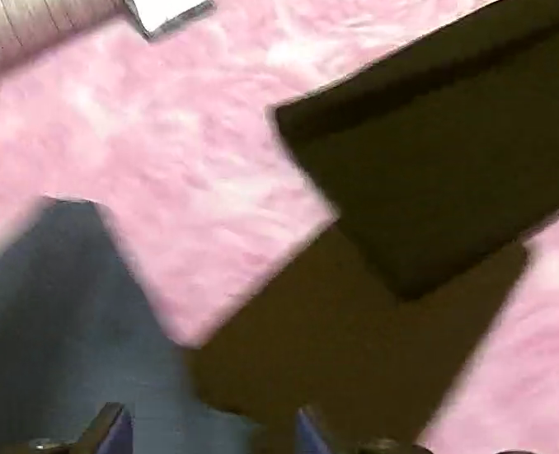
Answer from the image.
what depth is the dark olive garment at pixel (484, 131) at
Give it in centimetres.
40.6 centimetres
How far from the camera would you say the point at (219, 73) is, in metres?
0.534 metres
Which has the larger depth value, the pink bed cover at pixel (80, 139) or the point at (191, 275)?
the pink bed cover at pixel (80, 139)
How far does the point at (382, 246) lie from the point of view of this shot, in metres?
0.371 metres
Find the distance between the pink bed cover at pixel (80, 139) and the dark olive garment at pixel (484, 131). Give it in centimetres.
34.4 centimetres
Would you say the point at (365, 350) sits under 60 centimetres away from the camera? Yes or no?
yes
